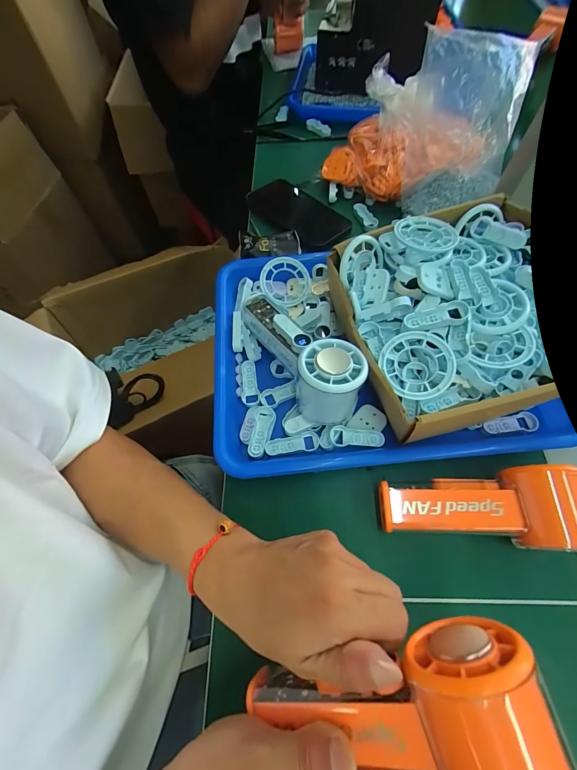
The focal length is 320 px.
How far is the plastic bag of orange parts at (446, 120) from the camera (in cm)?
36.8
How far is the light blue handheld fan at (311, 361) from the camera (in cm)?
30.7
